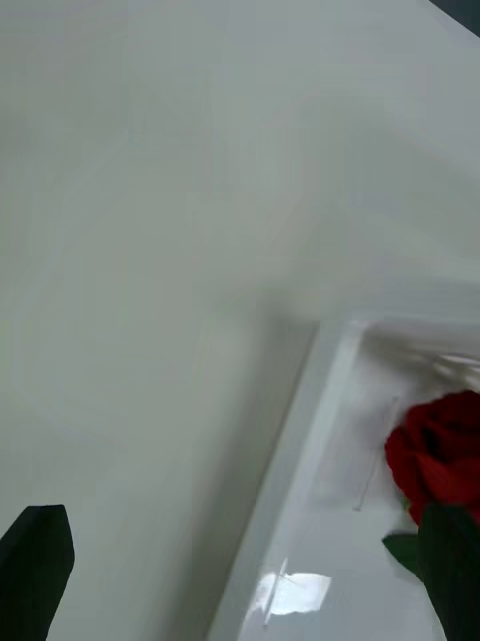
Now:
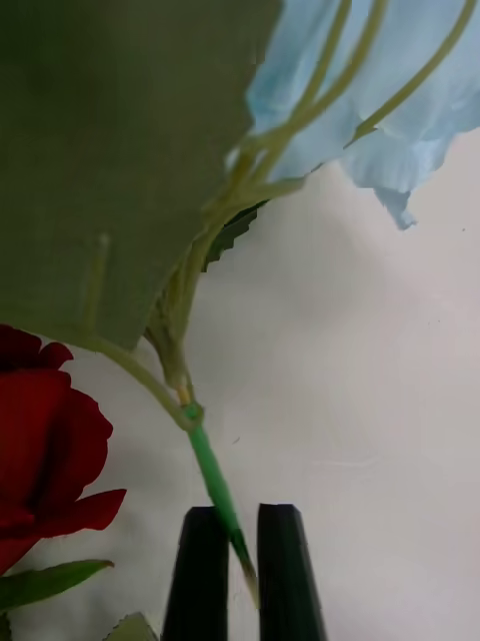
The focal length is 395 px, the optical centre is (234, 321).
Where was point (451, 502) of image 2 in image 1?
[40, 292]
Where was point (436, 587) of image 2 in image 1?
[44, 363]
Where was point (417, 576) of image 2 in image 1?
[22, 356]
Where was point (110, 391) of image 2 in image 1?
out of view
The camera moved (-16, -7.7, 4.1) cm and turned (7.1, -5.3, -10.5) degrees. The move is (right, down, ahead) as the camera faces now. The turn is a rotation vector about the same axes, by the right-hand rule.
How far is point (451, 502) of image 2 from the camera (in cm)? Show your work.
Same point in image 1: (40, 292)
Lens distortion: small
With the camera's turn undone = (40, 292) rotated by (-7.1, 5.3, 10.5) degrees = (88, 311)
Parallax in x = 88 - 451 = -363 px
Pixels from centre = 88 - 234 = -146 px
Depth = (focal length * move right - pixels from centre * move ahead) / parallax = (395 * (-16) - (-146) * 4.1) / (-363) = (-6320 - (-598.6)) / (-363) = -5721.4 / (-363) = 15.8 cm
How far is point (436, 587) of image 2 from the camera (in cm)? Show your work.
Same point in image 1: (44, 363)
Lens distortion: small
With the camera's turn undone = (44, 363) rotated by (-7.1, 5.3, 10.5) degrees = (76, 379)
Parallax in x = 76 - 436 = -360 px
Pixels from centre = 76 - 234 = -158 px
Depth = (focal length * move right - pixels from centre * move ahead) / parallax = (395 * (-16) - (-158) * 4.1) / (-360) = (-6320 - (-647.8)) / (-360) = -5672.2 / (-360) = 15.8 cm
